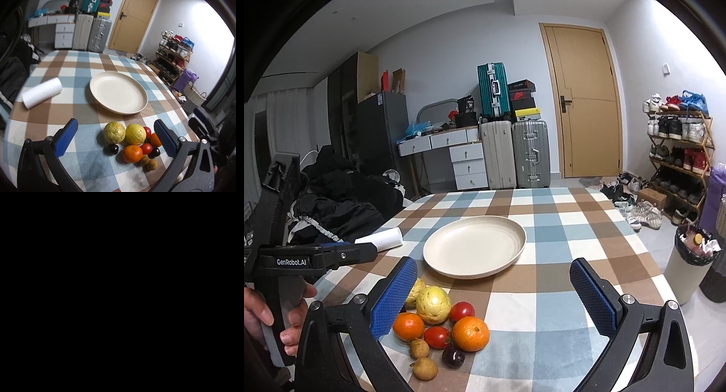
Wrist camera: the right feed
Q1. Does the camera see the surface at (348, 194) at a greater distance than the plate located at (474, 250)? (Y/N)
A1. Y

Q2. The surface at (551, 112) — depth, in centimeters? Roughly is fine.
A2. About 239 cm

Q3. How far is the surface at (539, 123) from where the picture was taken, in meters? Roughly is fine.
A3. About 1.87 m

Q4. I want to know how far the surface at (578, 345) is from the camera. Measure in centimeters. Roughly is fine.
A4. About 16 cm

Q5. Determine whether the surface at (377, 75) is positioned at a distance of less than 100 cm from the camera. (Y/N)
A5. N

